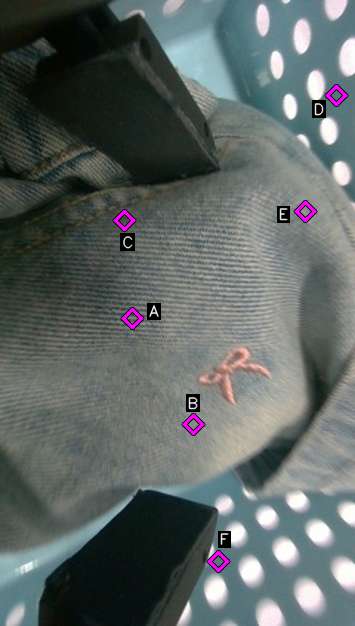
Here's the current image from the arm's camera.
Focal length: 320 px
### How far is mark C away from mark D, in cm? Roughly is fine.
9

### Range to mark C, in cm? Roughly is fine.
7

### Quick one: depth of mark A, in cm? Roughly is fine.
7

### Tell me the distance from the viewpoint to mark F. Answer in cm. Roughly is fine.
13

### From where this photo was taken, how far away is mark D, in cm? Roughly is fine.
10

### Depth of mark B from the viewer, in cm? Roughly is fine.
9

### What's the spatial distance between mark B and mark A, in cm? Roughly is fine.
4

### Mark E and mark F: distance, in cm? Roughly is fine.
14

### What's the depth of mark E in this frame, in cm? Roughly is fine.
7

